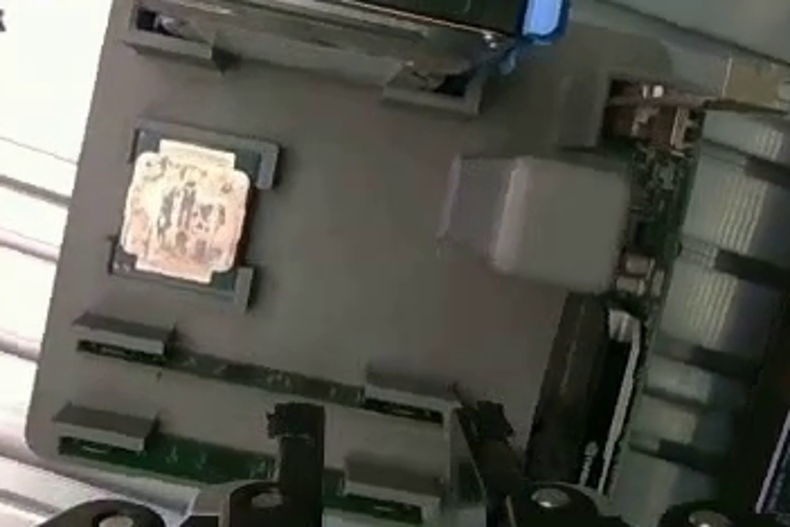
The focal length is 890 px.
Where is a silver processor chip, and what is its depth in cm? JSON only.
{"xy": [185, 219], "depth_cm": 32.7}
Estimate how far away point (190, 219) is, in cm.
32.7
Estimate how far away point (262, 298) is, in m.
0.342
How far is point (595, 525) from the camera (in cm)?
10.1
